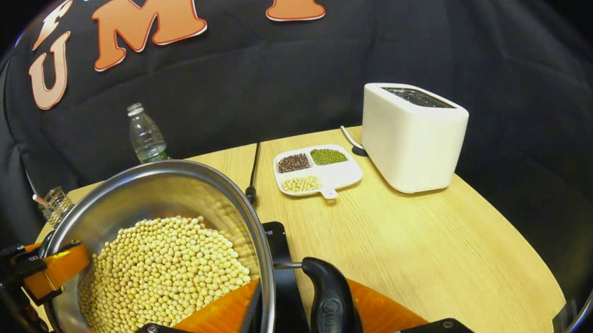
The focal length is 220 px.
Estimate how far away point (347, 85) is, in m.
0.566
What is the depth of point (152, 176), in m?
0.188
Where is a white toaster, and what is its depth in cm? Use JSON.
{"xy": [415, 123], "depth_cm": 24.4}
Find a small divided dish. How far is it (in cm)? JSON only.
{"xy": [337, 175], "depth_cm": 36.7}
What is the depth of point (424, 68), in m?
0.523
